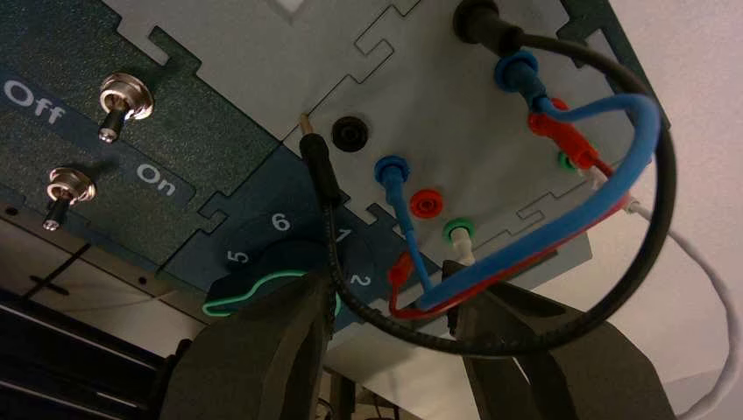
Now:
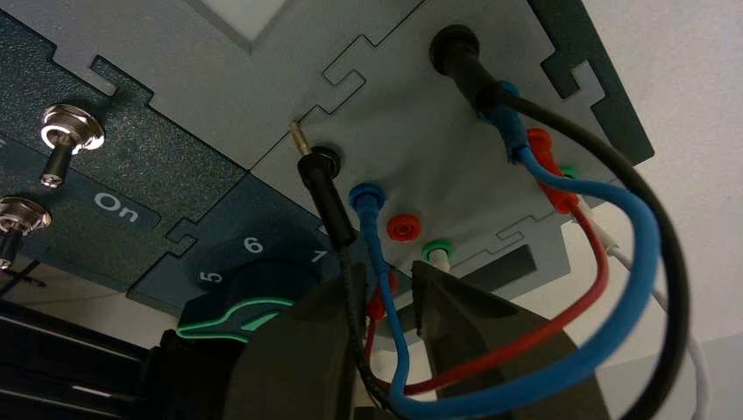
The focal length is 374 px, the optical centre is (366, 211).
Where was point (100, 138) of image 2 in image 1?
[149, 108]
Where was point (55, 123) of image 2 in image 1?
[113, 88]
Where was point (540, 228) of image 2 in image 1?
[560, 207]
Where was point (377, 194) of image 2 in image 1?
[402, 167]
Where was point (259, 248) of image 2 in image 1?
[286, 226]
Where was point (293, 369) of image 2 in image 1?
on the gripper
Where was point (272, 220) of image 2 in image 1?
[300, 195]
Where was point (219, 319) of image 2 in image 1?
[245, 295]
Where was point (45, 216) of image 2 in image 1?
[91, 188]
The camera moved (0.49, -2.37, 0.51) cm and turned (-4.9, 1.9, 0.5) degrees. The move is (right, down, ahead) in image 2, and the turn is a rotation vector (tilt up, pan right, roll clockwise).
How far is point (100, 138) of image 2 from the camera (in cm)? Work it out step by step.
In image 1: (149, 108)
Lens distortion: small
With the camera's turn undone = (149, 108) rotated by (4.9, -1.9, -0.5) degrees = (125, 72)
Parallax in y = 72 - 138 = -66 px
Pixels from centre = 72 - 211 = -139 px
Depth = (focal length × move down - pixels from centre × move ahead) / parallax = (374 × (-2.37) - (-139) × 0.51) / (-66) = (-886.38 - (-70.89)) / (-66) = -815.49 / (-66) = 12.4 cm
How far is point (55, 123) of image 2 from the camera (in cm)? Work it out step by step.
In image 1: (113, 88)
Lens distortion: small
With the camera's turn undone = (113, 88) rotated by (4.9, -1.9, -0.5) degrees = (84, 50)
Parallax in y = 50 - 123 = -73 px
Pixels from centre = 50 - 211 = -161 px
Depth = (focal length × move down - pixels from centre × move ahead) / parallax = (374 × (-2.37) - (-161) × 0.51) / (-73) = (-886.38 - (-82.11)) / (-73) = -804.27 / (-73) = 11.0 cm
